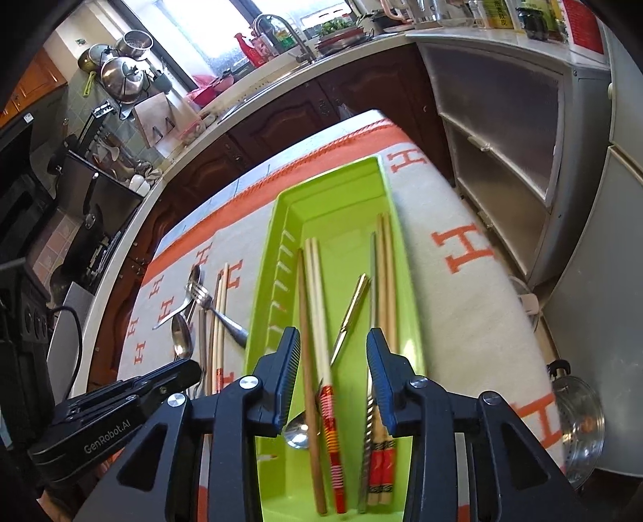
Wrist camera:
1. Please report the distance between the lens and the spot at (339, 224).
26 cm
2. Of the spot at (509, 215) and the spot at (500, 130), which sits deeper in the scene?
The spot at (509, 215)
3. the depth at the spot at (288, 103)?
69 cm
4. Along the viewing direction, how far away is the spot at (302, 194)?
26 cm
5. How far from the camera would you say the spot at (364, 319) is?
19 cm
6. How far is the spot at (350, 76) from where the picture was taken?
63 cm
